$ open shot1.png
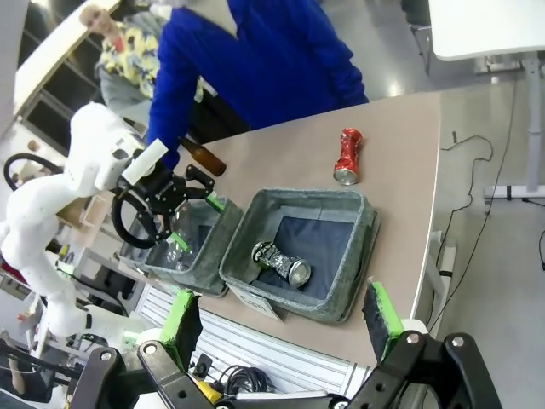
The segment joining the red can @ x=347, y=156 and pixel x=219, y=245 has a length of 352 mm.
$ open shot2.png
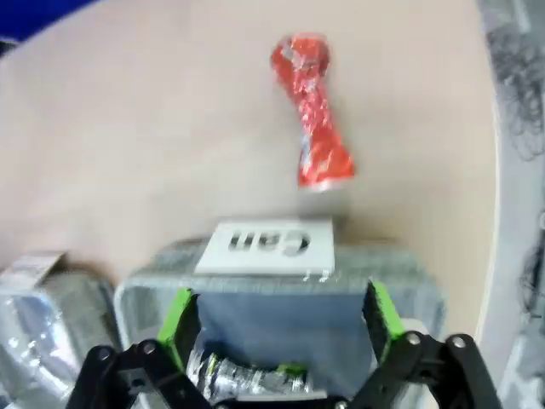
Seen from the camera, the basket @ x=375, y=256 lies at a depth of 257 mm.
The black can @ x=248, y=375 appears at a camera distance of 301 mm.
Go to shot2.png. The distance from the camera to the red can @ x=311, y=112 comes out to 237 mm.
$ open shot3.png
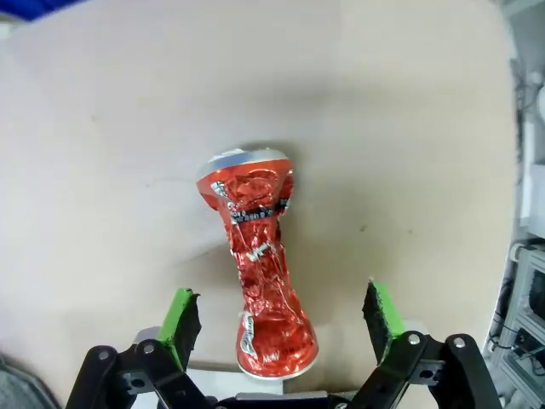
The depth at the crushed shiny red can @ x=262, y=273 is 155 mm.
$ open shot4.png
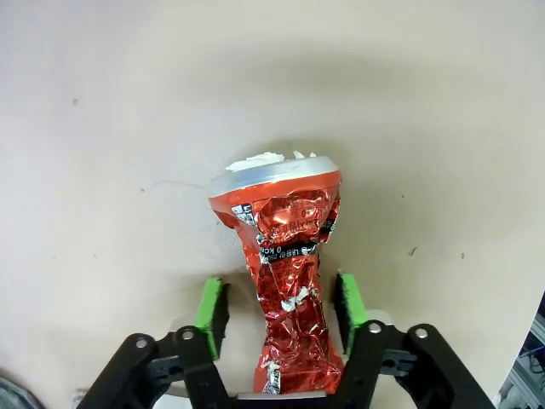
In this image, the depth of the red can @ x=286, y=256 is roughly 102 mm.
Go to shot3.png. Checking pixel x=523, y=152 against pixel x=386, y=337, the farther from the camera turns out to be pixel x=523, y=152.
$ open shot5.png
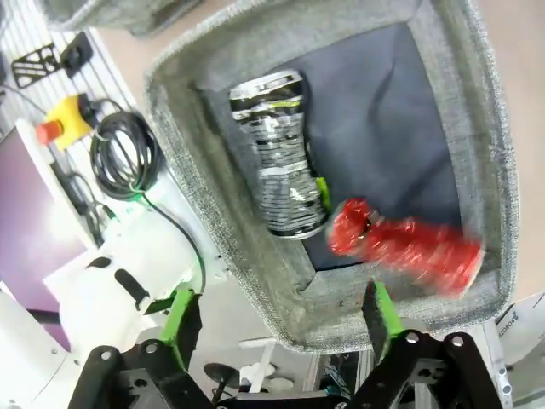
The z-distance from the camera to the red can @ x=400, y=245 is 230 mm.
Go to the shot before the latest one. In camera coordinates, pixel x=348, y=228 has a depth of 152 mm.
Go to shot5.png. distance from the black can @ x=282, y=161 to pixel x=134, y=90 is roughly 186 mm
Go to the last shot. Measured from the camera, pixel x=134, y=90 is 288 mm away.
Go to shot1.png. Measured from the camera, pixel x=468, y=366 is 76 mm away.
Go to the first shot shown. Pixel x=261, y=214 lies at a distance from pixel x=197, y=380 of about 530 mm.
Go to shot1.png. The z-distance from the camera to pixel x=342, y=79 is 836 mm.
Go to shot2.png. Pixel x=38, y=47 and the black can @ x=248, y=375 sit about 520 mm from each other.
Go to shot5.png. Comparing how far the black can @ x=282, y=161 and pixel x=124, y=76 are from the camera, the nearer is the black can @ x=282, y=161.
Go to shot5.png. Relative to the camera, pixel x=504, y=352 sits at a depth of 1345 mm.
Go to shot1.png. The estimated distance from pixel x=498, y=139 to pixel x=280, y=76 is 1356 mm.
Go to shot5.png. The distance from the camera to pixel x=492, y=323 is 1098 mm.
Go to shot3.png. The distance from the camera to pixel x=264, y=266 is 153 mm.
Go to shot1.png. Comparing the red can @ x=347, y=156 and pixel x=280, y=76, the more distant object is pixel x=280, y=76.
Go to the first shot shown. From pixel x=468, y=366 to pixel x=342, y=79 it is 887 mm.
